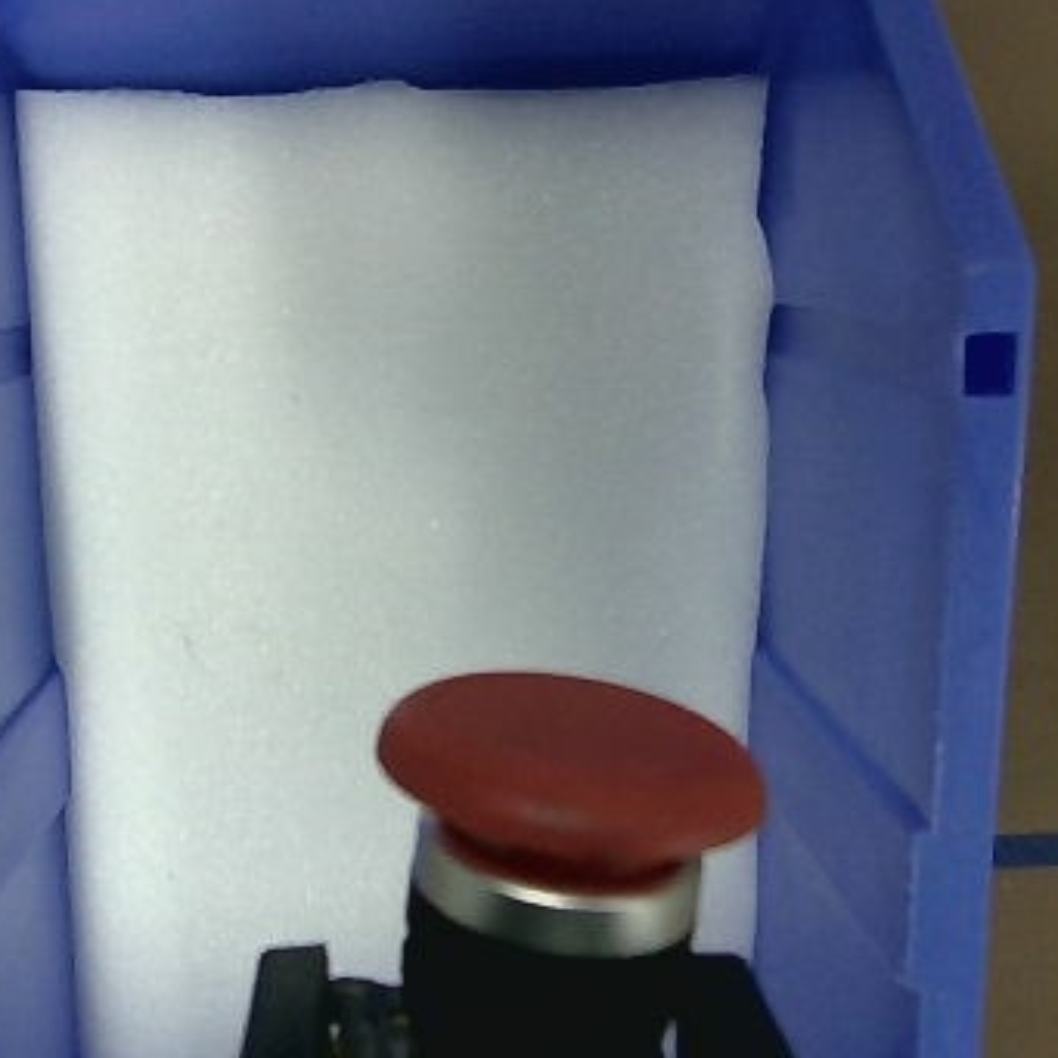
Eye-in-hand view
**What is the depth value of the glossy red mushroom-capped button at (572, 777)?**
13.6 centimeters.

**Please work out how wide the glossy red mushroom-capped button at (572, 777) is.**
3.7 centimeters.

